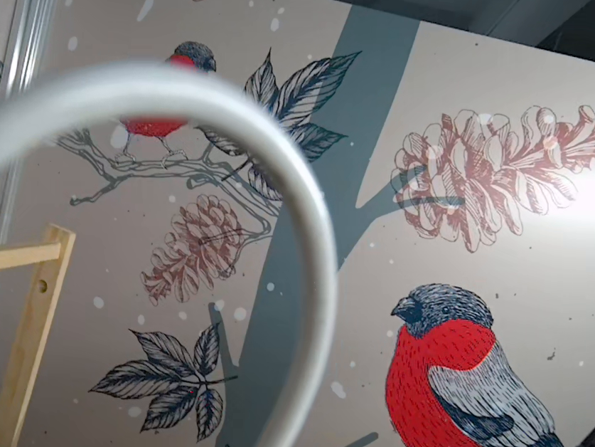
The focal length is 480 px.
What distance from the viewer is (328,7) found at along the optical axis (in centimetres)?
66.1

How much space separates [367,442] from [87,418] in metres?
0.409

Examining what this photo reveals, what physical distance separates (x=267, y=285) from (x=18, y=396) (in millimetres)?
368

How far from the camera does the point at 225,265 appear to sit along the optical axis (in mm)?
660

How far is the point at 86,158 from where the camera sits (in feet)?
2.169

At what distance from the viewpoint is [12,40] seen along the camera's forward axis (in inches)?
25.00

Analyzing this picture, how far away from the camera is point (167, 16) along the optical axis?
66.2 cm

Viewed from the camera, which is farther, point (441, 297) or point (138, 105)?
point (441, 297)

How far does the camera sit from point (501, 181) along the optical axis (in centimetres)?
65.9

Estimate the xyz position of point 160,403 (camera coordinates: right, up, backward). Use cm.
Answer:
(-20.2, -24.7, -65.8)

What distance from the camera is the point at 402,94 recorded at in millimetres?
660

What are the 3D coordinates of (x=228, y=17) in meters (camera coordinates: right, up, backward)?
(-0.098, 0.252, -0.662)

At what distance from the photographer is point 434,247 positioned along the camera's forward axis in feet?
2.163

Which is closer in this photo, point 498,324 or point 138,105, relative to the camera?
point 138,105

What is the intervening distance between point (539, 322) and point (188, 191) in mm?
470

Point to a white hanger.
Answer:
(144, 87)

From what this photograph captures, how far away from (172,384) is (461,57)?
0.545 metres
